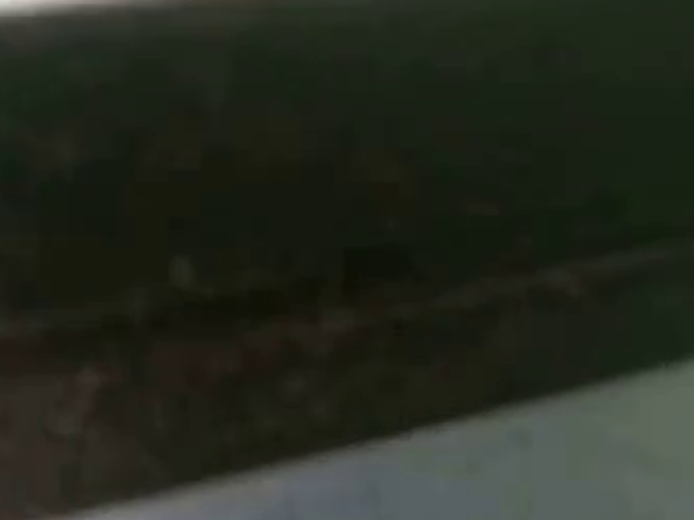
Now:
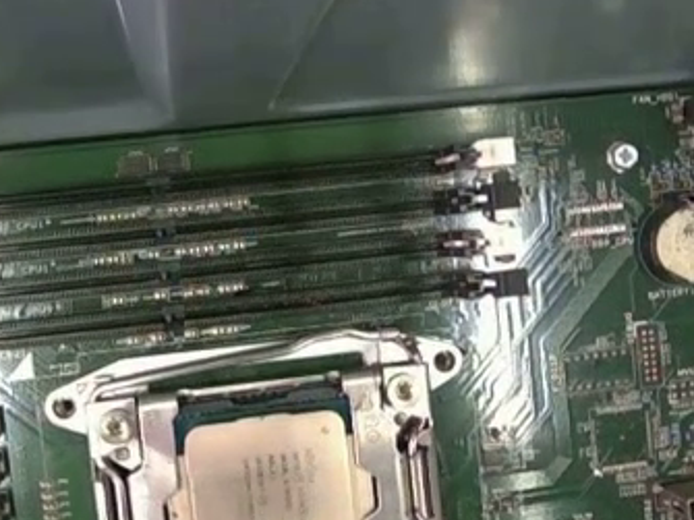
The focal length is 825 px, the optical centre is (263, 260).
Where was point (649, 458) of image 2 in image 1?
out of view
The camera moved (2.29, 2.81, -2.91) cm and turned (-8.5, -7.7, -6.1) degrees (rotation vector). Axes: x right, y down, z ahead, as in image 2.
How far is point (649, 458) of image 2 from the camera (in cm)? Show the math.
Match in image 1: out of view, so can't triangulate
Depth ≈ 21.5 cm
